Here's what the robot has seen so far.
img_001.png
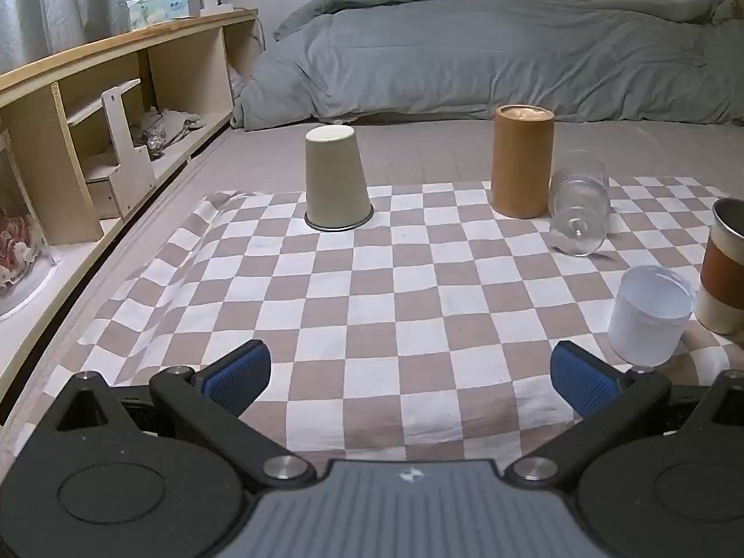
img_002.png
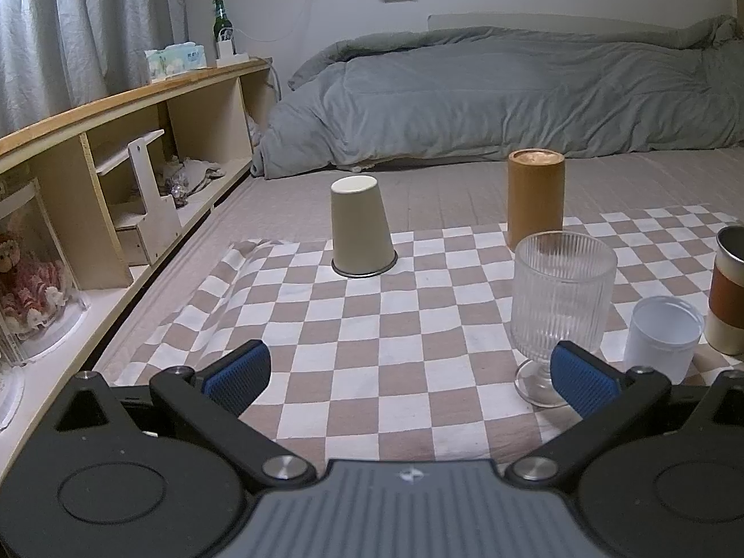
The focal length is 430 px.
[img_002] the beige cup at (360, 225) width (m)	0.069
